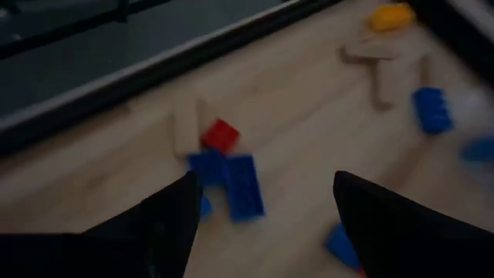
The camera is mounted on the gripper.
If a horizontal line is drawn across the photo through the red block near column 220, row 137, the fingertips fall below it.
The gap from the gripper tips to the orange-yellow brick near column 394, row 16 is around 43 centimetres.
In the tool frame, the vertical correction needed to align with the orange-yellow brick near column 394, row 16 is 11 centimetres up.
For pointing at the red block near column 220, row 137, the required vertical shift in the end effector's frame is down.
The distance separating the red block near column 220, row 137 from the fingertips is 16 centimetres.
